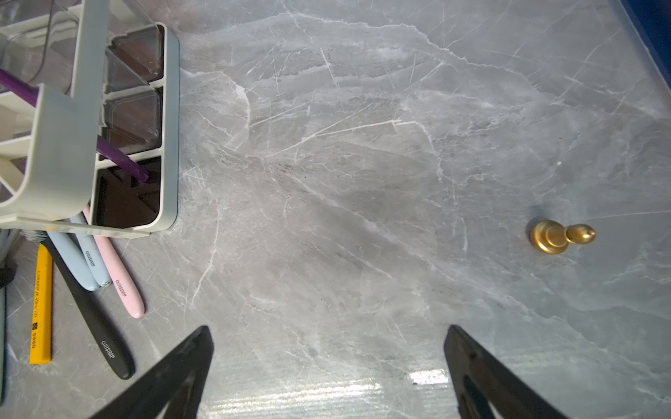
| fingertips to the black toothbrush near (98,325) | 25.8 cm. |
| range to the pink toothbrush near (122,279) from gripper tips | 24.1 cm. |
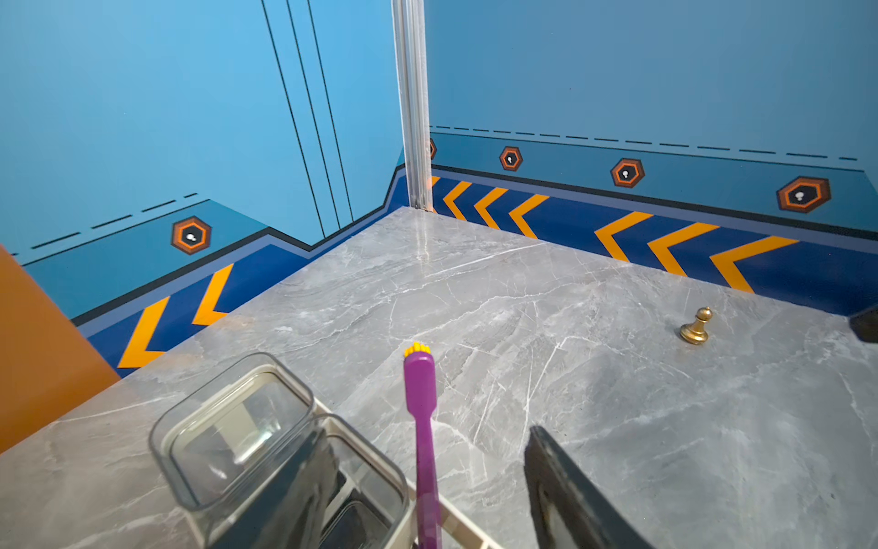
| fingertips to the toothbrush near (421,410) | 2.7 cm. |
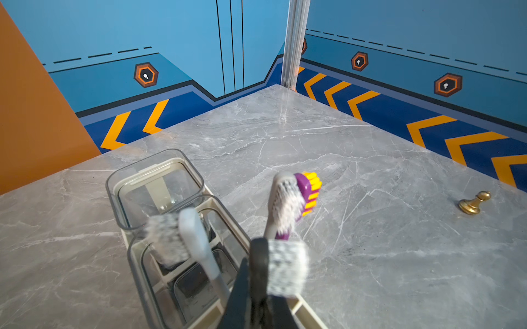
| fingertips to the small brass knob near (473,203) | 39.6 cm. |
